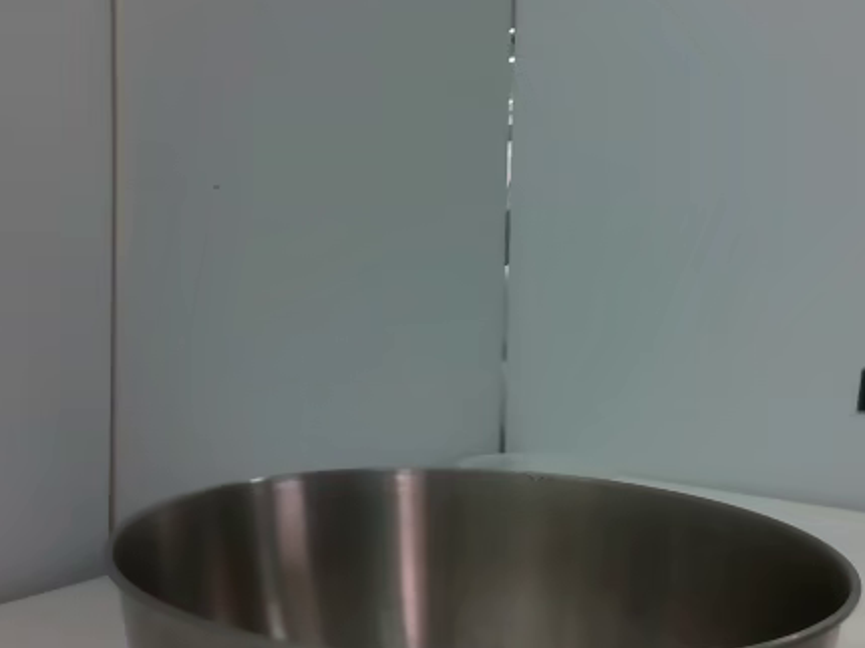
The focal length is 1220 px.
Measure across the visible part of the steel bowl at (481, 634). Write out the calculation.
Real size: about 17.7 cm
Edges: (127, 626), (839, 626)
Apparent size = 839 - 127 = 712 px
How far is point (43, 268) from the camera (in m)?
0.604
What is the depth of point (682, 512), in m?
0.419
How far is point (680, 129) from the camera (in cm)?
87.2
